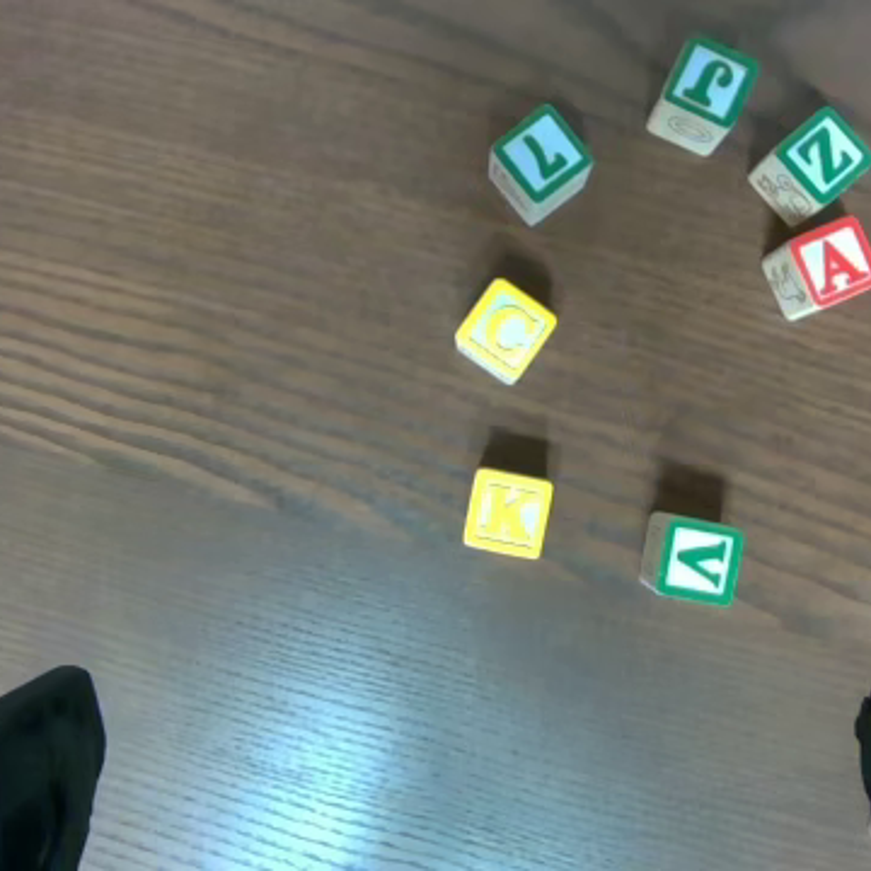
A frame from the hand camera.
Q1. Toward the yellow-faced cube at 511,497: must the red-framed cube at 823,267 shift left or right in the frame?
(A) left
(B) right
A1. A

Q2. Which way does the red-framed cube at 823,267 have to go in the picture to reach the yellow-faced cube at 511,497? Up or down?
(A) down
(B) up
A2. A

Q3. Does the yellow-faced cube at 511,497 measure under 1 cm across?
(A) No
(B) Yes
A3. A

